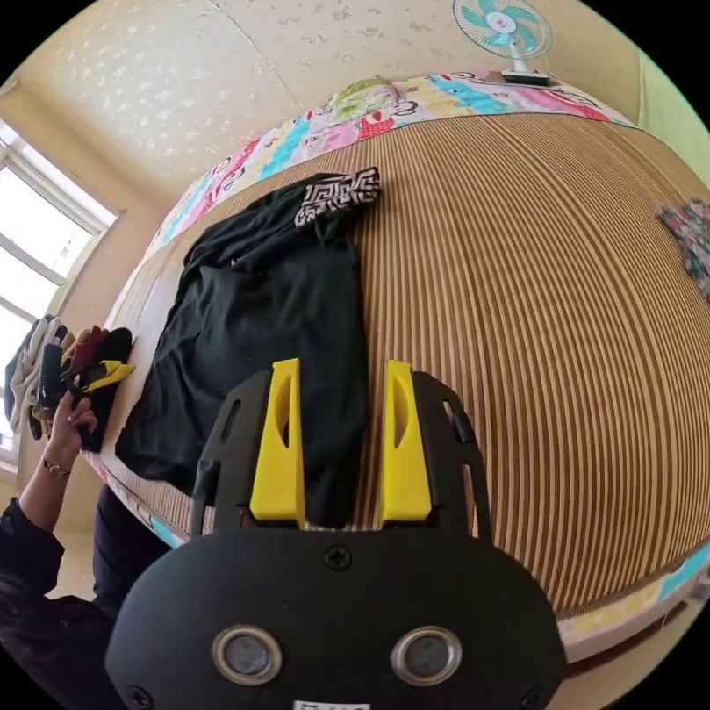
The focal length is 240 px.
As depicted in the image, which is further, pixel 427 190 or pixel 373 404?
pixel 427 190

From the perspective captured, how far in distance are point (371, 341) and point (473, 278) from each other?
16.0cm

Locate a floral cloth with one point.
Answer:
[706, 263]

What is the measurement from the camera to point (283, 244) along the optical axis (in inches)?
16.83

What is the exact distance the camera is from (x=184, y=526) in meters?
0.274

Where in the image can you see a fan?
(500, 23)

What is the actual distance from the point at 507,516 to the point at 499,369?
0.501 feet

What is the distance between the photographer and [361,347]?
0.304 metres

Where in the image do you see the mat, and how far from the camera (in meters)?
[548, 333], 0.234 meters

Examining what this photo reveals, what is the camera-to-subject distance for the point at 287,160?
757 mm

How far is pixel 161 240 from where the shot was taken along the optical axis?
1.067 metres

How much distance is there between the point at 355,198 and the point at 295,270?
6.69 inches

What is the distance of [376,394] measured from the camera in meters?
0.281

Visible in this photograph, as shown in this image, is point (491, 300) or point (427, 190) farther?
point (427, 190)

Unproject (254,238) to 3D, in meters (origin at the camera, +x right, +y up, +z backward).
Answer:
(-0.218, 0.259, -0.478)

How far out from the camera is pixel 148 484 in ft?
1.128

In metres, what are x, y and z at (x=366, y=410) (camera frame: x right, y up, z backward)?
(0.013, -0.062, -0.270)

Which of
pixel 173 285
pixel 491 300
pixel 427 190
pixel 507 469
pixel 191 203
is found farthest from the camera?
pixel 191 203

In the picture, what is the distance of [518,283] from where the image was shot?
27.1cm

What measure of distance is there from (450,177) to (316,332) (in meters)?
0.401
